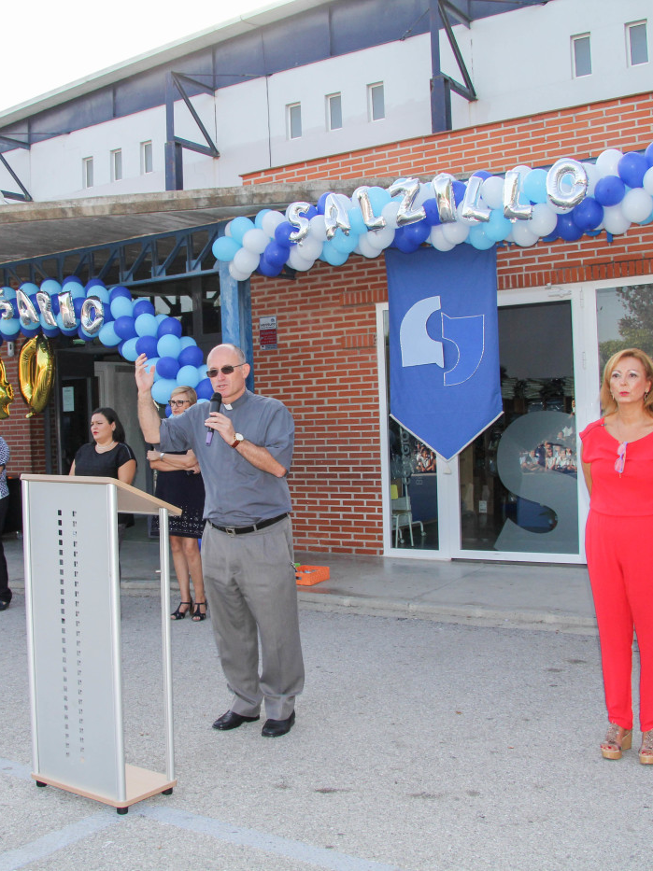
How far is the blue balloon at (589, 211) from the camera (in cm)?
618.0
